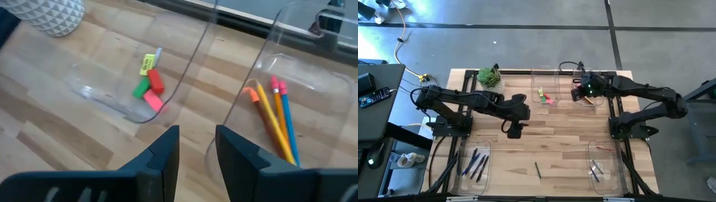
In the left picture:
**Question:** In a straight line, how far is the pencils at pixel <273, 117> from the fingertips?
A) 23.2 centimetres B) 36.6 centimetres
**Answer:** A

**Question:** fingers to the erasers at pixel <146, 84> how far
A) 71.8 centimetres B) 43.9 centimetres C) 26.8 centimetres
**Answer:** C

